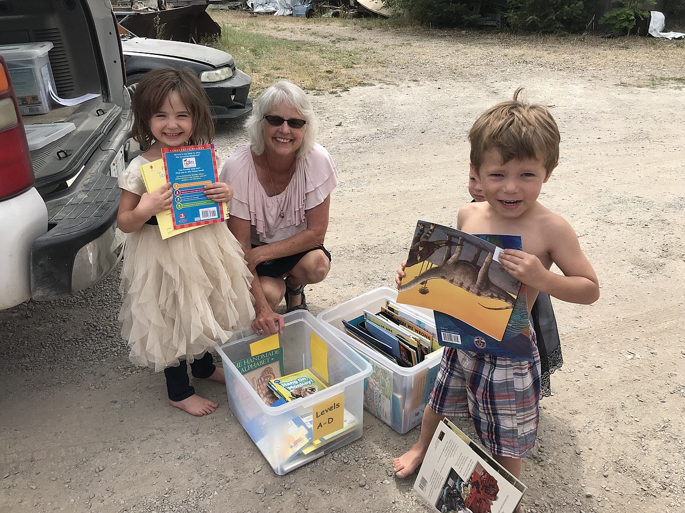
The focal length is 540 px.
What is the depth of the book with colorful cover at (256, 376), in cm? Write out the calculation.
Endpoints: (273, 349), (273, 406)
Actual size ~ 27.3 cm
Size in the image = 406 - 349 = 57 px
Distance = focal length * actual size / size in the image = 540 * 27.3 / 57 = 258.6 cm
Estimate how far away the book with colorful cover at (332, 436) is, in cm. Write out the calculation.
Endpoints: (305, 454), (350, 413)
Actual size ~ 25.3 cm
Size in the image = sqrt((350 - 305)**2 + (454 - 413)**2) = 61 px
Distance = focal length * actual size / size in the image = 540 * 25.3 / 61 = 224.0 cm
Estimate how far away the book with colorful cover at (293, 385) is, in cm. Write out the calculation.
Endpoints: (267, 383), (327, 387)
Actual size ~ 27.3 cm
Size in the image = sqrt((327 - 267)**2 + (387 - 383)**2) = 60 px
Distance = focal length * actual size / size in the image = 540 * 27.3 / 60 = 245.7 cm
